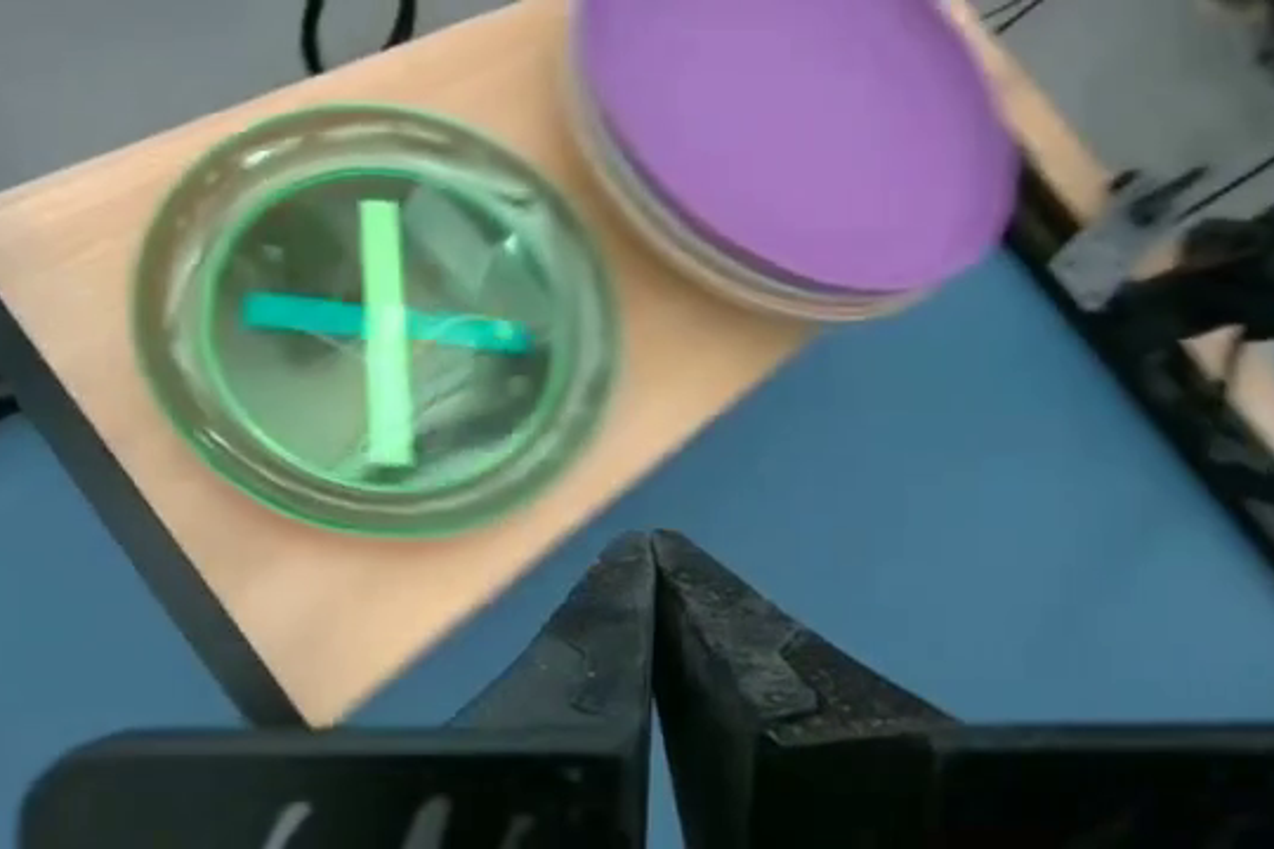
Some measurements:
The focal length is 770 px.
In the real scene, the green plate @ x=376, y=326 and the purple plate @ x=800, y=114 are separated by 0.174m, point to point.
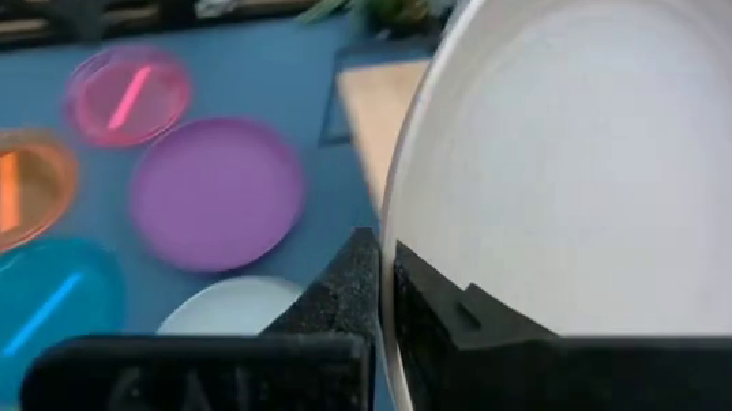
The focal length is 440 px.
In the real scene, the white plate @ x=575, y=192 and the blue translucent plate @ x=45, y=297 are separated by 0.508m, point to point.
